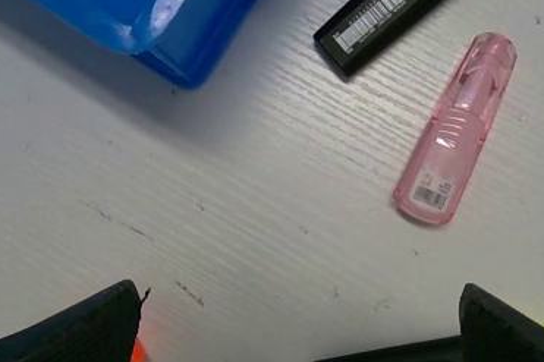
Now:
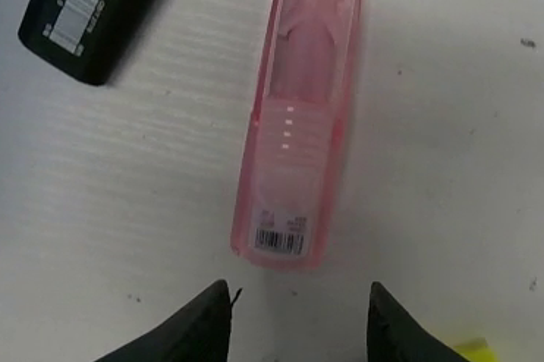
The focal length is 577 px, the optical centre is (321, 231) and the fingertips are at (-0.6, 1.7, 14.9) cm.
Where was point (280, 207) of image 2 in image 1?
[438, 173]
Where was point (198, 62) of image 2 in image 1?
[407, 81]
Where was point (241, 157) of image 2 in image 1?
[413, 145]
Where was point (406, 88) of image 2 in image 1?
[521, 131]
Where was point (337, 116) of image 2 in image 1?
[483, 130]
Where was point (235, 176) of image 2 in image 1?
[405, 157]
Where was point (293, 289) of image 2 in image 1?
[416, 250]
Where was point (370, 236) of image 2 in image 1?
[478, 222]
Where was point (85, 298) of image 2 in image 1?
[269, 220]
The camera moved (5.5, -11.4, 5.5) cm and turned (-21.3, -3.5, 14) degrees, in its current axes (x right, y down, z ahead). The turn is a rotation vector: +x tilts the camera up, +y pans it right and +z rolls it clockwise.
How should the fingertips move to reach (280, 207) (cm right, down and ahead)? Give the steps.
In image 1: (438, 173)
Lens distortion: small
With the camera's turn undone = (438, 173) rotated by (21.3, 3.5, -14) degrees = (444, -101)
Shift in y = -101 - 207 = -308 px
Pixels from centre = -101 - 231 = -332 px
Depth = (focal length * move down - pixels from centre * move ahead) / shift = (577 * (-11.4) - (-332) * 5.5) / (-308) = (-6577.8 - (-1826)) / (-308) = -4751.8 / (-308) = 15.4 cm
Right of the camera = (x - centre x) * depth / focal length = (280 - 321) * 15.4 / 577 = -1.1 cm
Down from the camera = (y - centre y) * depth / focal length = (207 - 231) * 15.4 / 577 = -0.6 cm
Offset = (right, down, depth) - fingertips = (-1.1, -0.6, 15.4) - (-0.6, 1.7, 14.9) = (-0.5, -2.3, 0.5) cm
Between the fingers? no
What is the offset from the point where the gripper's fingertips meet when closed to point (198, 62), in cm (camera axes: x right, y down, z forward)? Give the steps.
In image 1: (407, 81)
Lens distortion: small
With the camera's turn undone = (407, 81) rotated by (21.3, 3.5, -14) degrees = (387, -214)
Shift in y = -214 - 62 = -276 px
Pixels from centre = -214 - 231 = -445 px
Depth = (focal length * move down - pixels from centre * move ahead) / shift = (577 * (-11.4) - (-445) * 5.5) / (-276) = (-6577.8 - (-2447.5)) / (-276) = -4130.3 / (-276) = 15.0 cm
Right of the camera = (x - centre x) * depth / focal length = (198 - 321) * 15.0 / 577 = -3.2 cm
Down from the camera = (y - centre y) * depth / focal length = (62 - 231) * 15.0 / 577 = -4.4 cm
Offset = (right, down, depth) - fingertips = (-3.2, -4.4, 15.0) - (-0.6, 1.7, 14.9) = (-2.6, -6.1, 0.1) cm
Between the fingers? no
